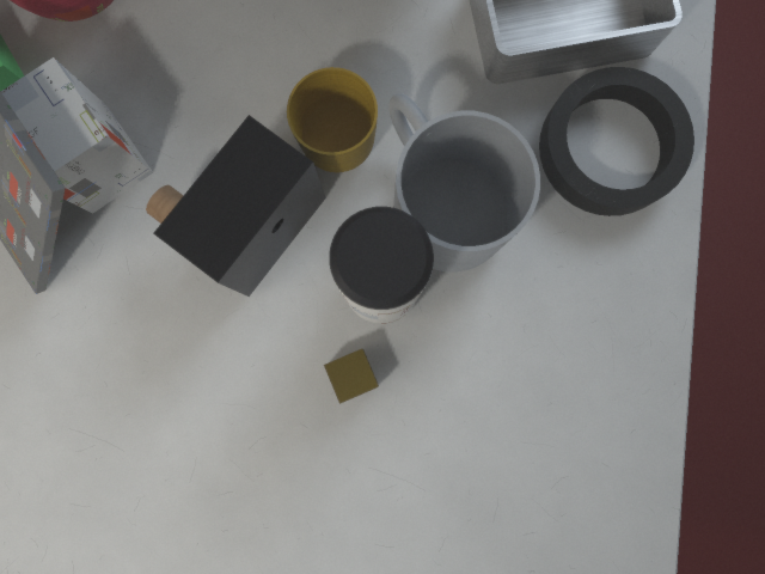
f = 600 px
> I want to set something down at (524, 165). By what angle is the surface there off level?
~90°
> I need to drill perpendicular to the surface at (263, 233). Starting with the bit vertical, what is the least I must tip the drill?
~89°
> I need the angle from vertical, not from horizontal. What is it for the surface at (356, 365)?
~90°
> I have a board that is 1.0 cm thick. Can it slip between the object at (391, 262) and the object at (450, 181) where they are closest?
no
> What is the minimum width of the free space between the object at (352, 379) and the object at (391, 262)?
~1.9 cm
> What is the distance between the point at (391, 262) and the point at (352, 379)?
~12.5 cm
